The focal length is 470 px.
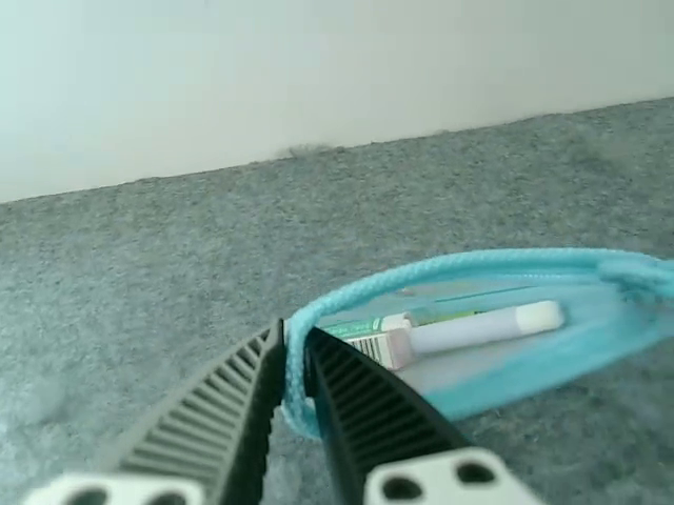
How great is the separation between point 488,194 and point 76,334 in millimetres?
355

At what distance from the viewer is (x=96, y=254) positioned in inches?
16.64

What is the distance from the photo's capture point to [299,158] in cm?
49.0

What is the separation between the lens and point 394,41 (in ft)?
1.494

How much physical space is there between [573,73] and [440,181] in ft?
0.656

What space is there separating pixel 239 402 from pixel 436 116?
0.476m

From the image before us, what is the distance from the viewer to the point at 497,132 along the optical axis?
1.580 ft

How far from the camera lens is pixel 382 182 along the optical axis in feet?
1.467

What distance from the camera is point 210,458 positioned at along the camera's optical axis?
8.2 cm

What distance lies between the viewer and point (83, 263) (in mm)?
415

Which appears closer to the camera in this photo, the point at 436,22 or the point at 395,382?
the point at 395,382

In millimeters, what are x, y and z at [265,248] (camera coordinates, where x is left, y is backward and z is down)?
(60, -408, -5)

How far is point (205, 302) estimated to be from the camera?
375 millimetres

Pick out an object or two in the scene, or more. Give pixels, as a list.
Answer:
- pouch (494, 363)
- white pen (464, 327)

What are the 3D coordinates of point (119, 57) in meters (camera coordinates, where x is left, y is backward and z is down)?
(0.201, -0.443, -0.183)

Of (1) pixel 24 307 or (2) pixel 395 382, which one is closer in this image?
(2) pixel 395 382

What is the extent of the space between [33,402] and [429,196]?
343 mm

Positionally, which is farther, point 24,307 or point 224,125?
point 224,125
